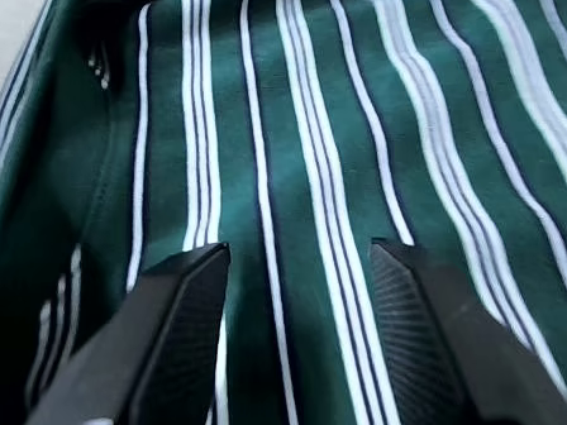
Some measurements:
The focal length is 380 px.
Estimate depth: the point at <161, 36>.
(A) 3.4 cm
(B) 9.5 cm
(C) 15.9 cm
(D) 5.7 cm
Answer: C
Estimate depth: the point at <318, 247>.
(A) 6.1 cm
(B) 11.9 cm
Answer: B
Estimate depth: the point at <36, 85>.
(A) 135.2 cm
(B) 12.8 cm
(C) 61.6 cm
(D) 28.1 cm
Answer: B
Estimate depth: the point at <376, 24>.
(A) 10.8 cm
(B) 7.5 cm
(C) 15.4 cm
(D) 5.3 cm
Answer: C
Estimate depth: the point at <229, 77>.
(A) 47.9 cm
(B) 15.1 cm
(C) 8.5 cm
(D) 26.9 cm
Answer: B
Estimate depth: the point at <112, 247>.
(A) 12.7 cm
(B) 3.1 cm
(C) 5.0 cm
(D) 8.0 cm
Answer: A
